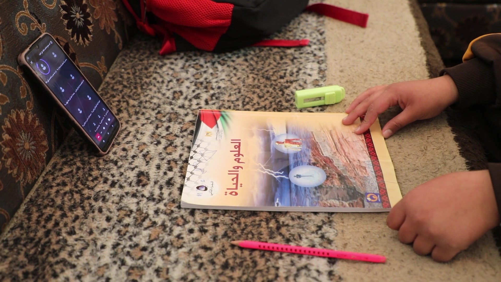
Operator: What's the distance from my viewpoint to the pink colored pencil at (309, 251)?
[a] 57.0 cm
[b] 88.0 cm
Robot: a
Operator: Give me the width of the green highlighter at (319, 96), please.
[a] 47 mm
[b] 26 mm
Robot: b
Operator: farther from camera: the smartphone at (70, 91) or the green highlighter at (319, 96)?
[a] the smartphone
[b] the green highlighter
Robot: b
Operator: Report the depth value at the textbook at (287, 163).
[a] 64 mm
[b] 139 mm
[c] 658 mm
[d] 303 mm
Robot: c
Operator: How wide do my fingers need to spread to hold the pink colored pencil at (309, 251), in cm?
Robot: 0.7 cm
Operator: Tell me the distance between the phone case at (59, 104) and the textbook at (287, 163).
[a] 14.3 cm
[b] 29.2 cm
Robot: b
